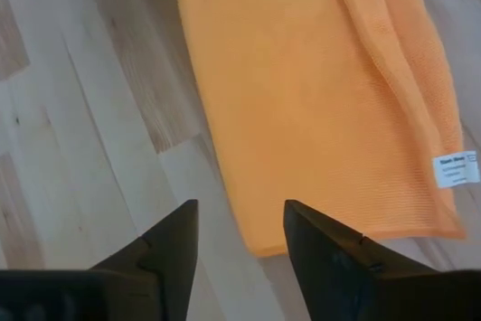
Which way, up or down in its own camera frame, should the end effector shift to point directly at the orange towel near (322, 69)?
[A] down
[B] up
B
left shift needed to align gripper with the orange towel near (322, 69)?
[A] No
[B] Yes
A
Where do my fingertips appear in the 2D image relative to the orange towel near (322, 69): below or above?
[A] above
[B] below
B
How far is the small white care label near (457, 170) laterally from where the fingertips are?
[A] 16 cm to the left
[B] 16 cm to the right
B
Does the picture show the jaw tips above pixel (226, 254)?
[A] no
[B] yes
B
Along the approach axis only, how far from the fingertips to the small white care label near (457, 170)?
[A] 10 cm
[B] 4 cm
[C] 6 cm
A
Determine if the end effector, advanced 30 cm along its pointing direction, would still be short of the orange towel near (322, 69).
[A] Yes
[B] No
B
